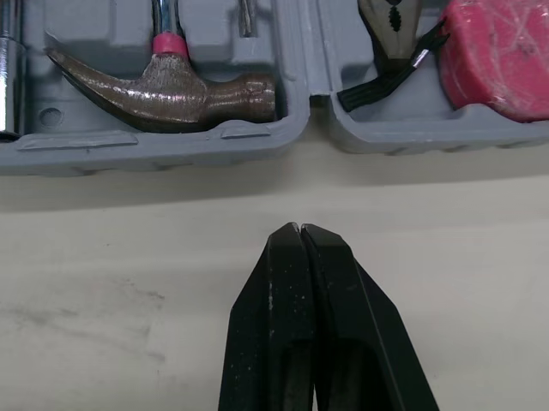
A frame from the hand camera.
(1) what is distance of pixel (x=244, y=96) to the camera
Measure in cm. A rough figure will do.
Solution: 12cm
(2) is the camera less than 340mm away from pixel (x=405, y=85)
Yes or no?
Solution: yes
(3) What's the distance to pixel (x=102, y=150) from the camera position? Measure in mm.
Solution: 114mm
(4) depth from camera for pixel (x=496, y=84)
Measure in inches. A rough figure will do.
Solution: 5in
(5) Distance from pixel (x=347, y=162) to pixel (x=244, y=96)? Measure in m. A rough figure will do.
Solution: 0.05m
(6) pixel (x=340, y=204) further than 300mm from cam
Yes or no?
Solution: no
